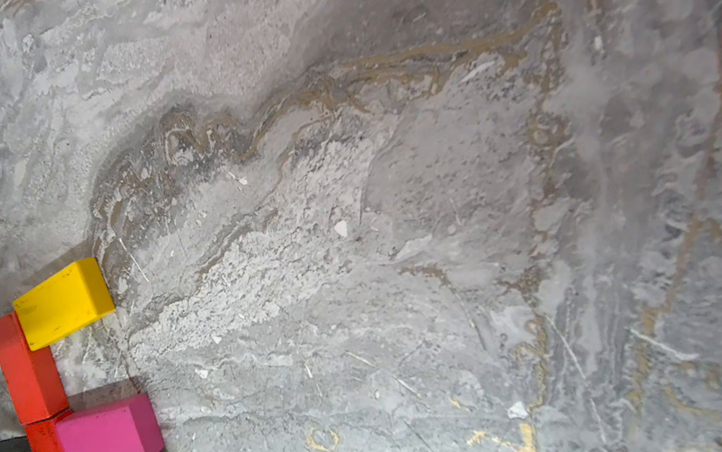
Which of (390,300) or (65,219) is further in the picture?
(65,219)

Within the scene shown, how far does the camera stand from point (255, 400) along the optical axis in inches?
7.53

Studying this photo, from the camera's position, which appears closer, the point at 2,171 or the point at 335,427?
the point at 335,427

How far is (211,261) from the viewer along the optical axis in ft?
0.624

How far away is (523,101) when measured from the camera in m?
0.163

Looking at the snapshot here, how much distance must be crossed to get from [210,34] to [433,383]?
161 mm

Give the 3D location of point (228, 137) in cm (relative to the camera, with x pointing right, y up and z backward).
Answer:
(-5.8, 3.6, -18.4)

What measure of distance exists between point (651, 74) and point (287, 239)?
12.4 cm

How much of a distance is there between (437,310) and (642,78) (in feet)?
0.288

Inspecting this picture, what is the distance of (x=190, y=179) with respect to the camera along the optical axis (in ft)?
0.622

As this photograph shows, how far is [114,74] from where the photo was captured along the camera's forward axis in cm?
19.4

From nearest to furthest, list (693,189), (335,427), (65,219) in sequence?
(693,189) < (335,427) < (65,219)

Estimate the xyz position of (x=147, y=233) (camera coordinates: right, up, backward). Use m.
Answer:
(-0.105, -0.003, -0.197)

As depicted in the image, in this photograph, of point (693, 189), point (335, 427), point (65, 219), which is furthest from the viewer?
point (65, 219)

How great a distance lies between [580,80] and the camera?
6.30 inches

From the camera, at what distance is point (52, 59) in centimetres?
20.1

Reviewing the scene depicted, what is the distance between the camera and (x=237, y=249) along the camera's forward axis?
0.187m

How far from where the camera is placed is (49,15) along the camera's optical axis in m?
0.199

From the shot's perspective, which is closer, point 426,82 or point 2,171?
point 426,82

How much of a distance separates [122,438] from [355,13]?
0.209 metres

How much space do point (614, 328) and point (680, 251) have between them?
0.027 metres

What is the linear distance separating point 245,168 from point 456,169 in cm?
8.3

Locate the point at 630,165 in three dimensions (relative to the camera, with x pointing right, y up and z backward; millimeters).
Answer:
(78, 16, -159)
